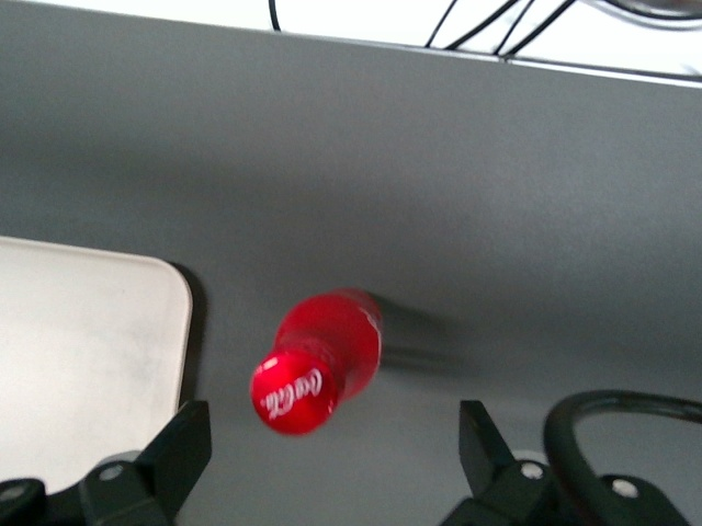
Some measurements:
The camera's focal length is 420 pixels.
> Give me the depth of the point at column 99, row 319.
31.9cm.
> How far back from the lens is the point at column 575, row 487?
9.1cm.
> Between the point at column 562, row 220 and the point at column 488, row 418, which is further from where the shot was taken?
The point at column 562, row 220.
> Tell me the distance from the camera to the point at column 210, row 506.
31.3cm.
